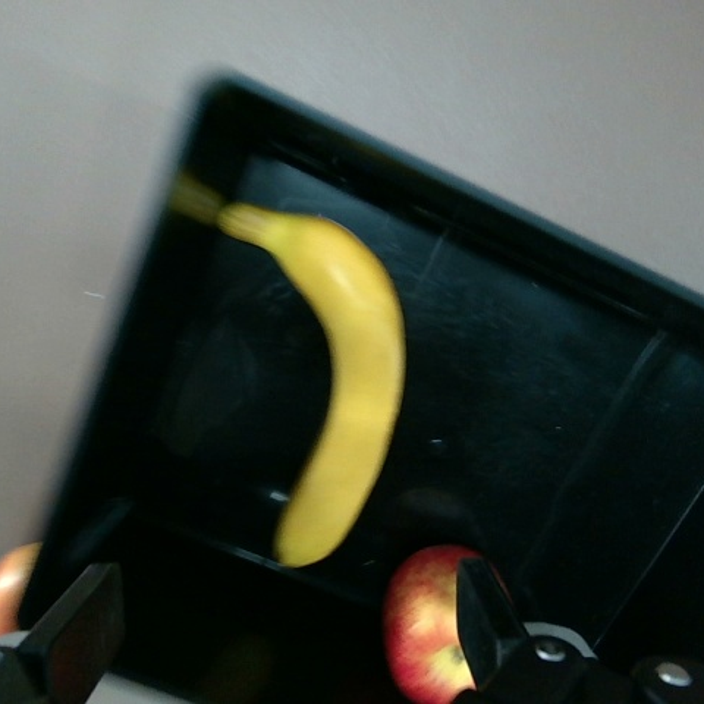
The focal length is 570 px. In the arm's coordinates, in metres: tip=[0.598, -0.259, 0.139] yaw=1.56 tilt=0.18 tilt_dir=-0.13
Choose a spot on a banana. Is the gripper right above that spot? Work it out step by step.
Banana: at (348, 396)
Spot straight below the gripper: (315, 396)
Error right in the image ~ 0.018 m
Error up in the image ~ 0.012 m
Image right, in the arm's axes = (cos(yaw), sin(yaw)) = (cos(1.56), sin(1.56)) = (0.011, 1.000)
Image up, in the arm's axes = (-sin(yaw), cos(yaw)) = (-1.000, 0.011)
Move = error right * image right + error up * image up = 0.018 * (0.011, 1.000) + 0.012 * (-1.000, 0.011) = (-0.012, 0.018) m
Goal = tip + move = (0.598, -0.259) + (-0.012, 0.018) = (0.586, -0.241) m
Distance to move = sqrt((-0.012)**2 + 0.018**2) = 0.022 m
Lined up (within 0.02 m)? 0.022 >= 0.02, so no
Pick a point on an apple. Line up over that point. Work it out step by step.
Apple: at (421, 622)
Spot straight below the gripper: (315, 396)
Error right in the image ~ 0.053 m
Error up in the image ~ -0.100 m
Image right, in the arm's axes = (cos(yaw), sin(yaw)) = (cos(1.56), sin(1.56)) = (0.011, 1.000)
Image up, in the arm's axes = (-sin(yaw), cos(yaw)) = (-1.000, 0.011)
Move = error right * image right + error up * image up = 0.053 * (0.011, 1.000) + (-0.100) * (-1.000, 0.011) = (0.101, 0.052) m
Goal = tip + move = (0.598, -0.259) + (0.101, 0.052) = (0.699, -0.207) m
Distance to move = sqrt(0.101**2 + 0.052**2) = 0.114 m
Lined up already (within 0.02 m)? 0.114 >= 0.02, so no
